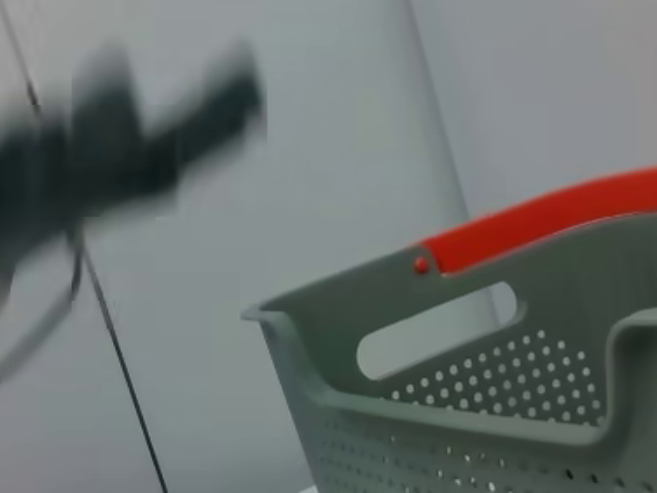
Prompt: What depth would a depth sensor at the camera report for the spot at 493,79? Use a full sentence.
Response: The spot at 493,79 is at a depth of 841 millimetres.

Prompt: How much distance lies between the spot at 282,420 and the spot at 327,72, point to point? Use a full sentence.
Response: The spot at 327,72 lies at a distance from the spot at 282,420 of about 302 millimetres.

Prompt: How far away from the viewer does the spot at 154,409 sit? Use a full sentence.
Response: The spot at 154,409 appears at a camera distance of 881 millimetres.

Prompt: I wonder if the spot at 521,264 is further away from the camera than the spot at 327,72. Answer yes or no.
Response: no

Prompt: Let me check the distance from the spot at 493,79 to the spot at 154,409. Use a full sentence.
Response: From the spot at 493,79 to the spot at 154,409 it is 385 millimetres.

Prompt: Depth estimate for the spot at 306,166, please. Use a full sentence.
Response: The estimated depth of the spot at 306,166 from the camera is 911 millimetres.

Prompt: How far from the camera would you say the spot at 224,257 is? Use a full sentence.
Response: From where the picture was taken, the spot at 224,257 is about 893 millimetres away.

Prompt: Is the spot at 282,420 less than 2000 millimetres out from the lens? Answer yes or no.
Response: yes

